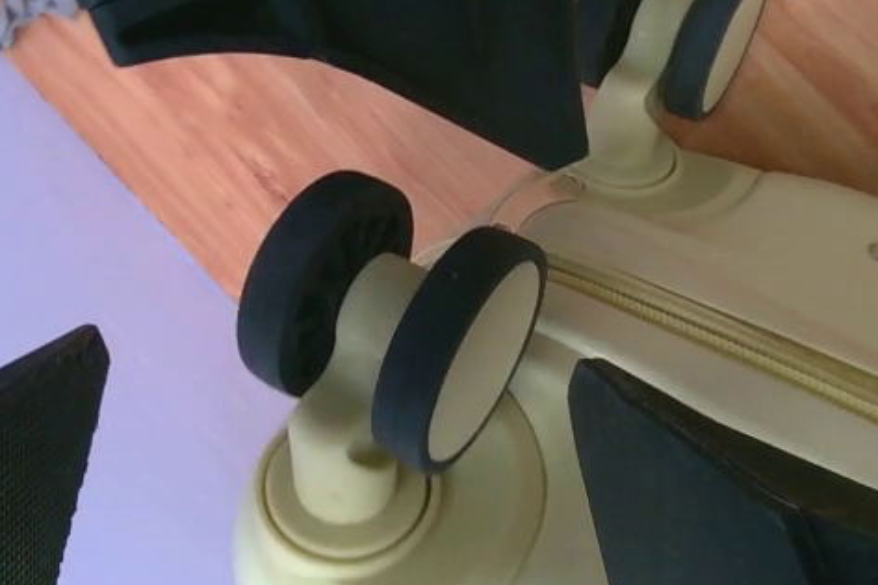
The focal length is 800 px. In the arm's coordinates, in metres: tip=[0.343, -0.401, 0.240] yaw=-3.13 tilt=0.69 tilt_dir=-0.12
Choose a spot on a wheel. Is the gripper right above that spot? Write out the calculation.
Wheel: at (466, 325)
Spot straight below the gripper: (447, 256)
Error right in the picture ≈ 0.011 m
Error up in the picture ≈ -0.007 m
Picture right, in the arm's axes = (cos(yaw), sin(yaw)) = (cos(-3.13), sin(-3.13)) = (-1.000, -0.012)
Picture up, in the arm's axes = (-sin(yaw), cos(yaw)) = (0.012, -1.000)
Move = error right · picture right + error up · picture up = 0.011 · (-1.000, -0.012) + (-0.007) · (0.012, -1.000) = (-0.011, 0.007) m
New position = tip + move = (0.343, -0.401) + (-0.011, 0.007) = (0.332, -0.394) m
Distance to move = √((-0.011)² + 0.007²) = 0.013 m
Lined up (within 0.02 m)? 0.013 < 0.02, so yes
